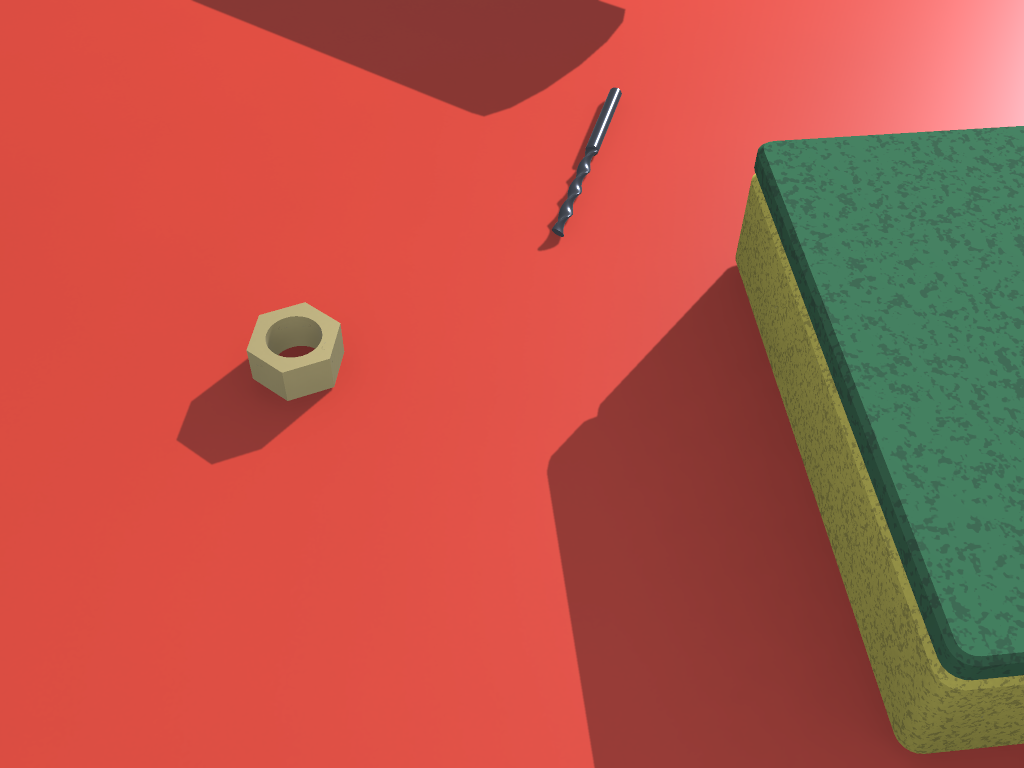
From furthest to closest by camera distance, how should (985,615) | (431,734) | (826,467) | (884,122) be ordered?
(884,122), (826,467), (431,734), (985,615)

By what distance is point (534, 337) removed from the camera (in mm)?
243

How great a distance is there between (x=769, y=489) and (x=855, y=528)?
2.5 centimetres

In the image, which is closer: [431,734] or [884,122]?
[431,734]

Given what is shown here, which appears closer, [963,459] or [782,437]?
[963,459]

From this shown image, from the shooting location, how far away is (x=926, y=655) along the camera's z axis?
0.565 feet

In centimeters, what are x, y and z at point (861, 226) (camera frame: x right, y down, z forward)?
(6.3, -2.9, 21.9)

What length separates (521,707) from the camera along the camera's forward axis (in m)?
0.191

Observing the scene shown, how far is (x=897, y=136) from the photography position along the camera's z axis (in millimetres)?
237

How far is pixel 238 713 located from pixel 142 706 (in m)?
0.015

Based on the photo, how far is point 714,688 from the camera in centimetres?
19.4

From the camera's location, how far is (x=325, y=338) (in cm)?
23.0

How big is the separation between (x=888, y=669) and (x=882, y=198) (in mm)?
88

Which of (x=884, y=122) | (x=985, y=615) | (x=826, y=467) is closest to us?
(x=985, y=615)

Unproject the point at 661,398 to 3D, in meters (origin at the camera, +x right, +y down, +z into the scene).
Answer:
(0.029, 0.003, 0.233)

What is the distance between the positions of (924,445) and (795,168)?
0.220ft

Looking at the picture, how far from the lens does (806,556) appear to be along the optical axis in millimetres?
210

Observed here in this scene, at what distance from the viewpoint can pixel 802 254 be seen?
21.5 cm

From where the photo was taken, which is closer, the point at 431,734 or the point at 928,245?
the point at 431,734

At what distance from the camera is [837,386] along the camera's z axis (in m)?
0.200

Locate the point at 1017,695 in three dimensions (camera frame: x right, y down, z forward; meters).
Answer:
(0.072, 0.044, 0.172)

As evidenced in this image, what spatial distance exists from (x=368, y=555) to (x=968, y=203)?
5.00 inches

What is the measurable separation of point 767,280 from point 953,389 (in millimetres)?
50
